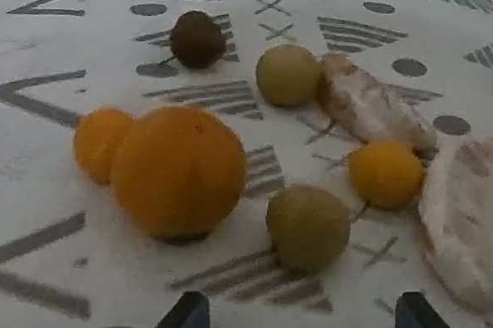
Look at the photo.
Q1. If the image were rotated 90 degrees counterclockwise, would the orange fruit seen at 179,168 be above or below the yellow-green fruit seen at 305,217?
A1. below

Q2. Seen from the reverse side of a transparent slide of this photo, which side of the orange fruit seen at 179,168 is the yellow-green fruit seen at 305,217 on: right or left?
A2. left

